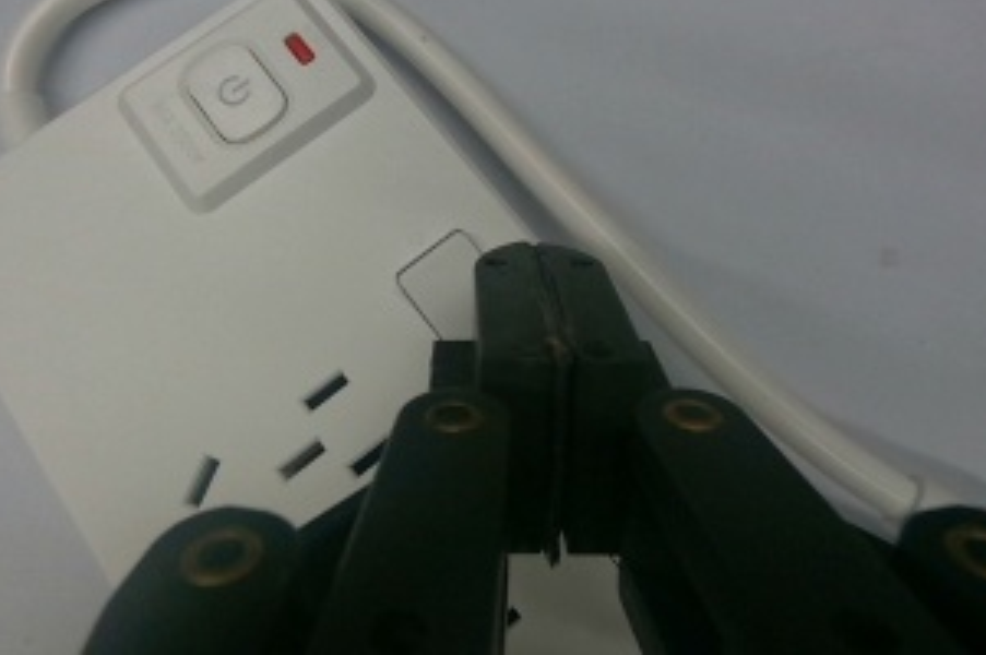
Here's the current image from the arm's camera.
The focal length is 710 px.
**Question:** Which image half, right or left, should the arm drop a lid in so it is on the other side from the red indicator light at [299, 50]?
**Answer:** right

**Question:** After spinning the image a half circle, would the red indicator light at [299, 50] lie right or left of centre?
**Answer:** right

